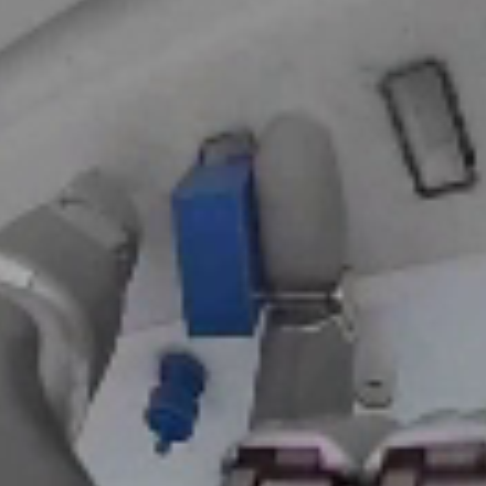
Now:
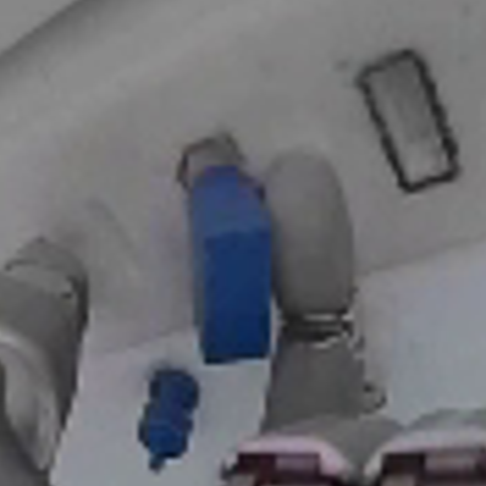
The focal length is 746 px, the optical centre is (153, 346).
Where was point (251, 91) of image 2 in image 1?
[273, 88]
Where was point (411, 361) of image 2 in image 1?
[418, 360]
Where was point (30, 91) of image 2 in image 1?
[50, 73]
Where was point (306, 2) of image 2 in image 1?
[332, 4]
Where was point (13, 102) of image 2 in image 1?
[33, 83]
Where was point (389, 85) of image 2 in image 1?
[411, 91]
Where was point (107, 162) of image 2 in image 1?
[126, 149]
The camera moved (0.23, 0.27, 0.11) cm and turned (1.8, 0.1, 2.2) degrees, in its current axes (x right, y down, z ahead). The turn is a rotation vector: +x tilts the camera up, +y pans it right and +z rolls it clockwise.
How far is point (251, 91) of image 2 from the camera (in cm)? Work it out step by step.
Same point in image 1: (273, 88)
Lens distortion: too large to triangulate
Depth ~ 12.5 cm
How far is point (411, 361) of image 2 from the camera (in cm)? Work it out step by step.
Same point in image 1: (418, 360)
Lens distortion: too large to triangulate
Depth ~ 16.9 cm
